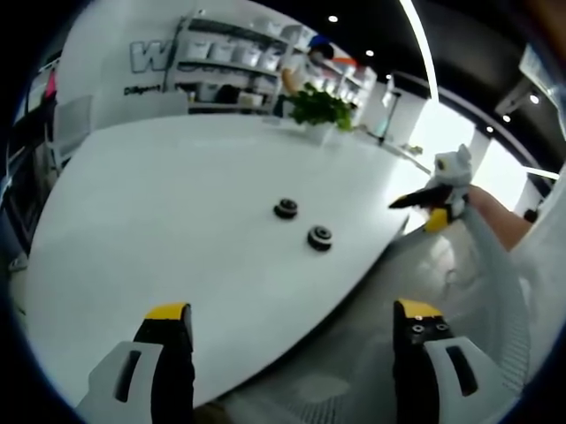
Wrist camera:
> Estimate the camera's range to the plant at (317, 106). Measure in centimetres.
79.1 centimetres, roughly.
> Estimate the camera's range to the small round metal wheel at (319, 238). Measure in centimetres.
29.2 centimetres, roughly.
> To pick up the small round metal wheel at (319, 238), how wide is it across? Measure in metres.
0.038 metres
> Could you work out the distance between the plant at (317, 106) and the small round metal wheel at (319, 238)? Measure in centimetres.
roughly 76.1 centimetres
